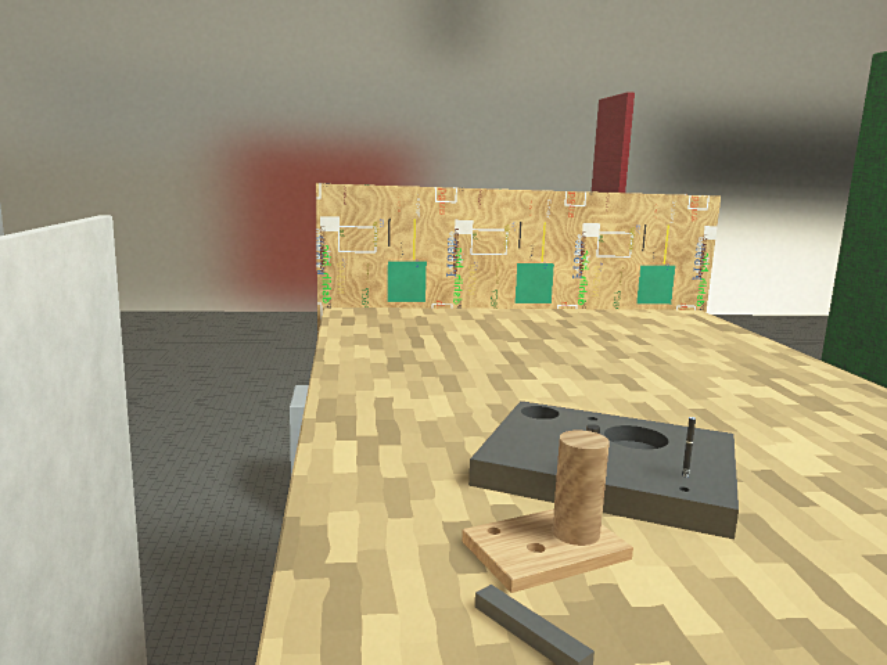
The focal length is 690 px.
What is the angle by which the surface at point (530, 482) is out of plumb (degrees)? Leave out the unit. 0
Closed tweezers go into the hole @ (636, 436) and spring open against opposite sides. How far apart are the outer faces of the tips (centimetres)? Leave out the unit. 5
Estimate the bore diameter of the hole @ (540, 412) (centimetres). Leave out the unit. 4
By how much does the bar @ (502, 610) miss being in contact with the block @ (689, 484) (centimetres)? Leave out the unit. 13
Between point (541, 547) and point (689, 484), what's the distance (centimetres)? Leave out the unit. 13
